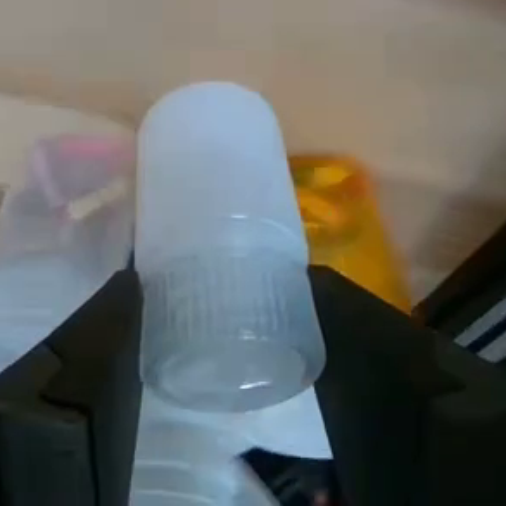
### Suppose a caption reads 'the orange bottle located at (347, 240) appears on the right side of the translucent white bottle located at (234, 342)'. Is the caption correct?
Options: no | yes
yes

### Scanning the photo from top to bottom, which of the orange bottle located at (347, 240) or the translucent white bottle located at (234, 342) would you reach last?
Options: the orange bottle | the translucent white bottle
the translucent white bottle

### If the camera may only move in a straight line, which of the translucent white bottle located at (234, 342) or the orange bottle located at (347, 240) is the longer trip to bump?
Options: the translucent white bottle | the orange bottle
the orange bottle

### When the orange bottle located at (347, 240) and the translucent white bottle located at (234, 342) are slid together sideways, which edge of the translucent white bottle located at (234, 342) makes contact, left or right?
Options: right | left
right

